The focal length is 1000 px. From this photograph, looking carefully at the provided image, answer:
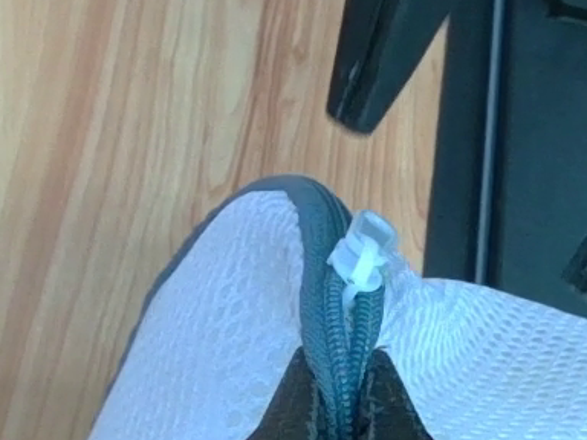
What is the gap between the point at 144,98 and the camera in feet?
1.119

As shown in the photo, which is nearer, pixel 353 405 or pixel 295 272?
pixel 353 405

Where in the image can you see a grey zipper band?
[332, 297]

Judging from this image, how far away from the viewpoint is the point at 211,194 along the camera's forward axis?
33.4 centimetres

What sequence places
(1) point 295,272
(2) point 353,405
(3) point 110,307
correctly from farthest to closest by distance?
1. (3) point 110,307
2. (1) point 295,272
3. (2) point 353,405

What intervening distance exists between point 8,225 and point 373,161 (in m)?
0.124

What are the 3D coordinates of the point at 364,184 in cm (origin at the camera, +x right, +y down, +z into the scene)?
(2.5, -1.2, 34.6)

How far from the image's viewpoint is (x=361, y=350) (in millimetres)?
132

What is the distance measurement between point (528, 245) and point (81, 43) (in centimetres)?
16.9

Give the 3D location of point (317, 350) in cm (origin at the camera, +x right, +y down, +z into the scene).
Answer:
(0.3, 1.7, 12.8)

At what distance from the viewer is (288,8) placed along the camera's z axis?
1.193 ft

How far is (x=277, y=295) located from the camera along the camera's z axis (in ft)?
0.539

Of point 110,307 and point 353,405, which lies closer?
point 353,405

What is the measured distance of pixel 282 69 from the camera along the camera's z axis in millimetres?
355

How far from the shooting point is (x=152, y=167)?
33.4 centimetres

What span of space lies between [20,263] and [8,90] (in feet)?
0.195

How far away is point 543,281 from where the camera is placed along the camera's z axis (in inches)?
13.59
